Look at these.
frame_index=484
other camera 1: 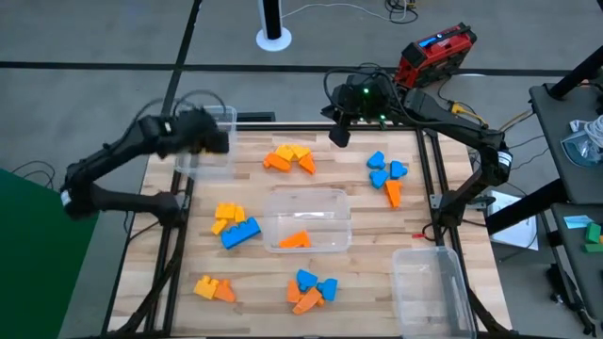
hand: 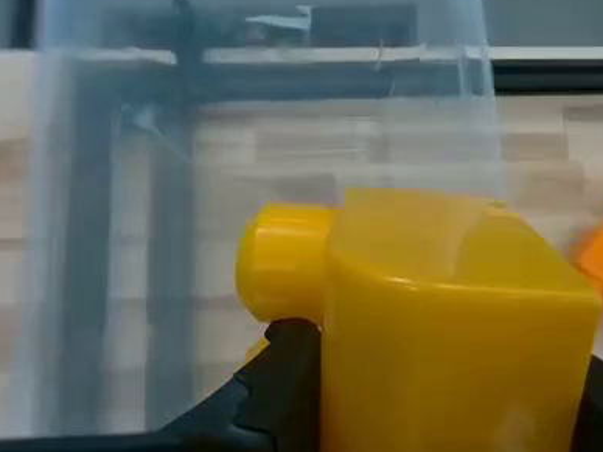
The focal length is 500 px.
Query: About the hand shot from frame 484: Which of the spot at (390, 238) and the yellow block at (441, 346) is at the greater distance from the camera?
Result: The spot at (390, 238).
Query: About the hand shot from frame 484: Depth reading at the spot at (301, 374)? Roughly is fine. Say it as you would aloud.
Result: Seventy-six millimetres.
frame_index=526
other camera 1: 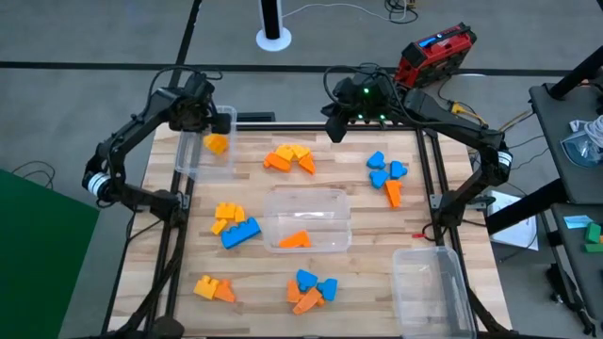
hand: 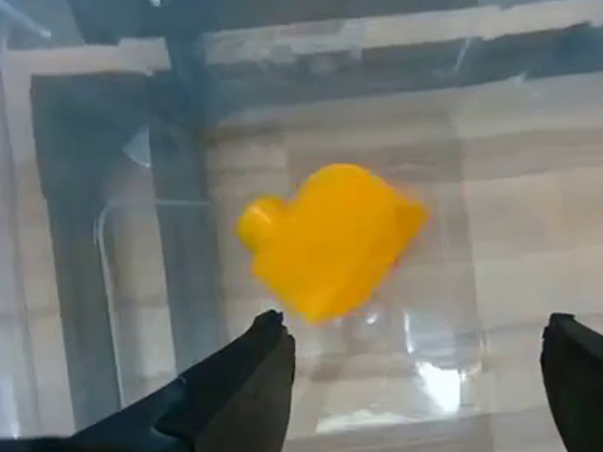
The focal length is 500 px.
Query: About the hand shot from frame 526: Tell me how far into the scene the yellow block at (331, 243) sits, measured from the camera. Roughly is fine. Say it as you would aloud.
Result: Two hundred twenty-five millimetres.
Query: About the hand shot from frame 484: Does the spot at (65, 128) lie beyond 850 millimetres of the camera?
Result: No.
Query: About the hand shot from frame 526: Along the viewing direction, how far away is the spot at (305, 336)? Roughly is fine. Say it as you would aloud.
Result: Two hundred eighty millimetres.
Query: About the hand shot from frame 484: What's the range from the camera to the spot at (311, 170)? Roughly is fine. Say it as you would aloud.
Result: Three hundred sixty-four millimetres.
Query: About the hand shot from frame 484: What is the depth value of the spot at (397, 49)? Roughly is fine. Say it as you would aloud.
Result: Three hundred sixty-eight millimetres.
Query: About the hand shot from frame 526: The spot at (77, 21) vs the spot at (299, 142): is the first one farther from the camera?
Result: No.
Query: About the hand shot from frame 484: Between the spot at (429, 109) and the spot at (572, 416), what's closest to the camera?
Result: The spot at (572, 416).
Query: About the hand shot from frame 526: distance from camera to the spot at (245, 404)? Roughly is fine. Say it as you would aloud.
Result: Seventy-six millimetres.
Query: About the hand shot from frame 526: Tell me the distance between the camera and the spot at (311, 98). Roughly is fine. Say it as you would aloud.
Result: Two hundred eighty-one millimetres.
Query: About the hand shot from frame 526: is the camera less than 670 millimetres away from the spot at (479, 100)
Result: Yes.
